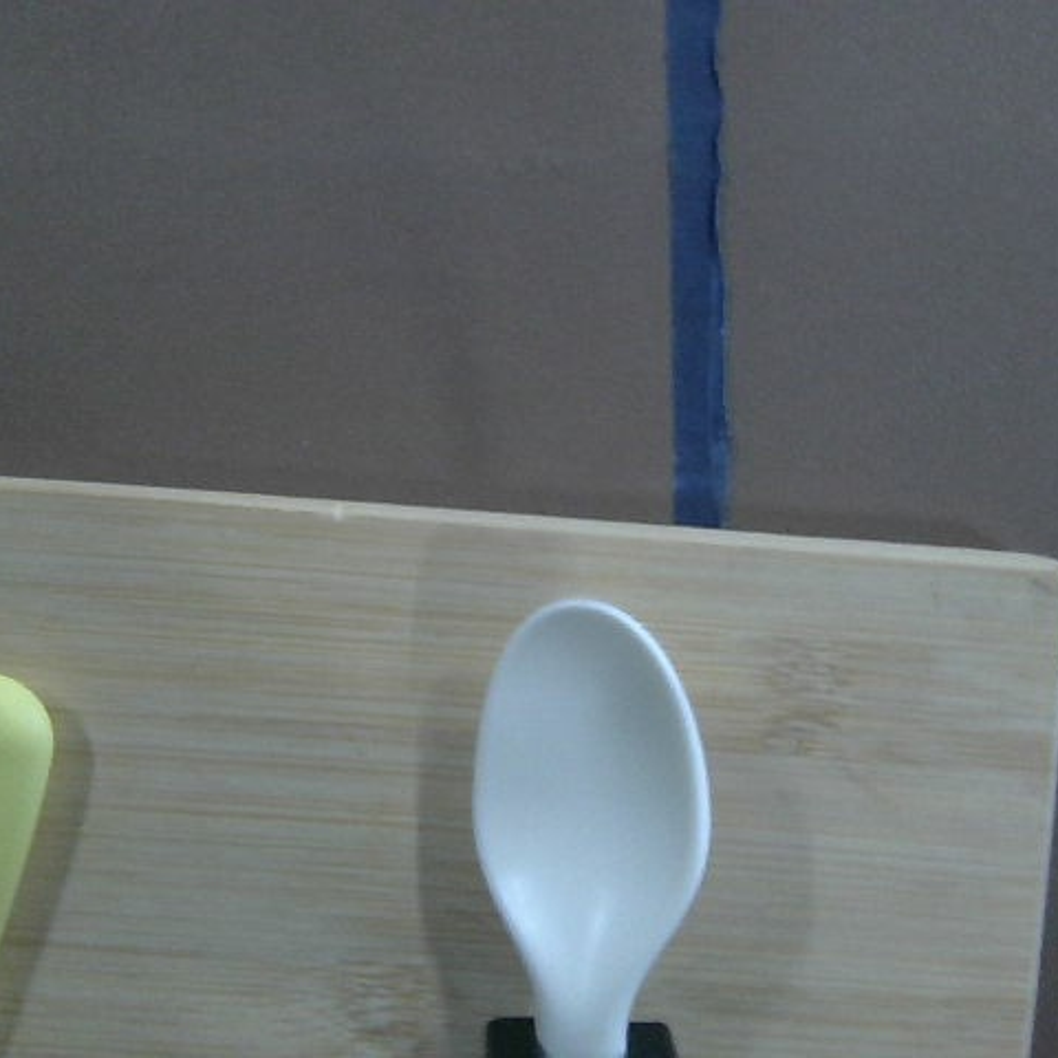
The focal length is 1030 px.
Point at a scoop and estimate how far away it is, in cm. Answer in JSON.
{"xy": [591, 821], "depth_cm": 14.5}
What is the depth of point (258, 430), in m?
0.178
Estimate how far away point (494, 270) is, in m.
0.178
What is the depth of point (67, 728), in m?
0.161
